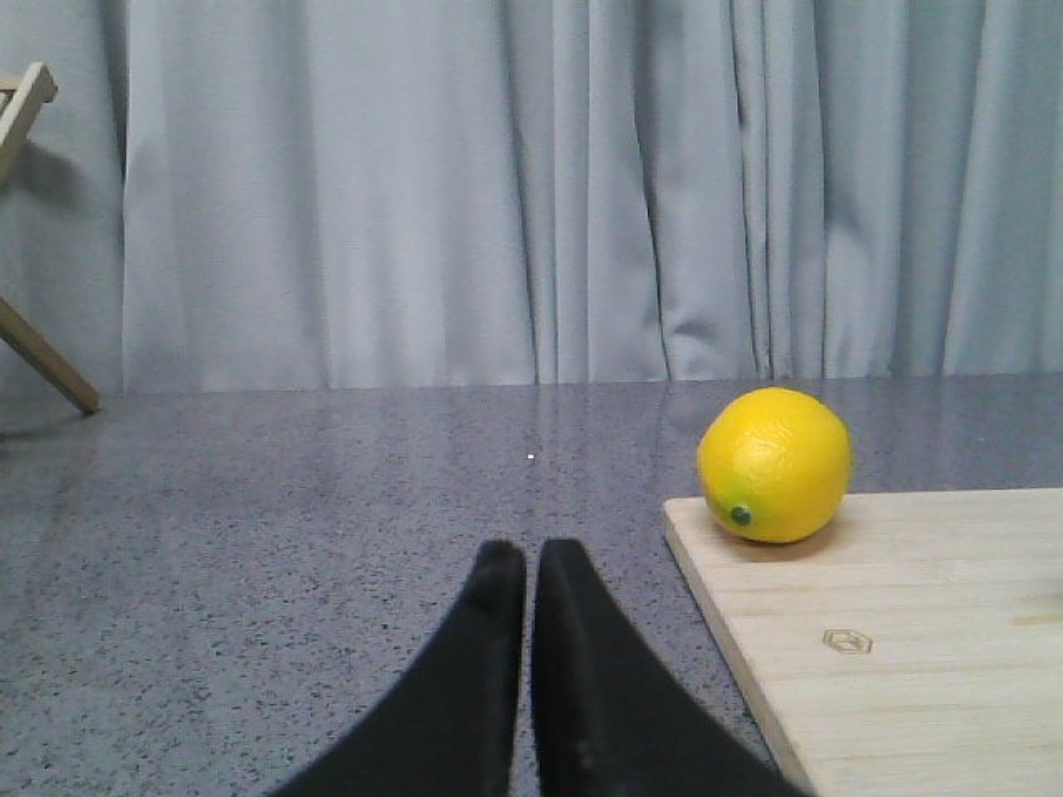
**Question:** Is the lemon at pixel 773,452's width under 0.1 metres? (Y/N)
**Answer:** Y

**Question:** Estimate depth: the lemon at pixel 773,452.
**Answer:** The camera sees the lemon at pixel 773,452 at a depth of 14.1 inches.

